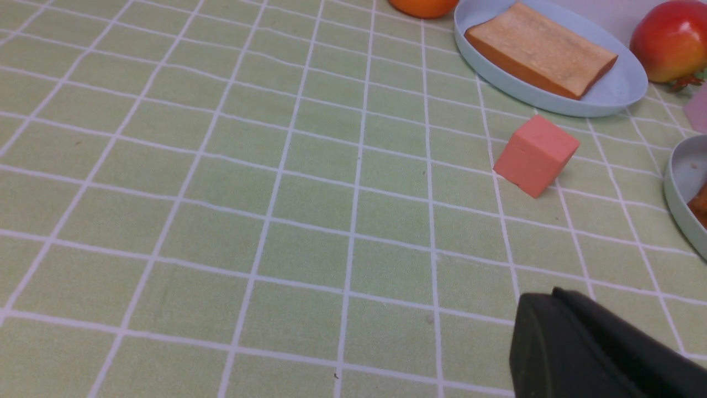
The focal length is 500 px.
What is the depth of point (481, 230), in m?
0.302
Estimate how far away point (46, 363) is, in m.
0.197
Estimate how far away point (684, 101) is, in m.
0.486
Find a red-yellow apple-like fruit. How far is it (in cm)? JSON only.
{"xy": [673, 40], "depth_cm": 45.4}
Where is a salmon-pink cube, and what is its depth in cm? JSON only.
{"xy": [535, 156], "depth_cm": 32.1}
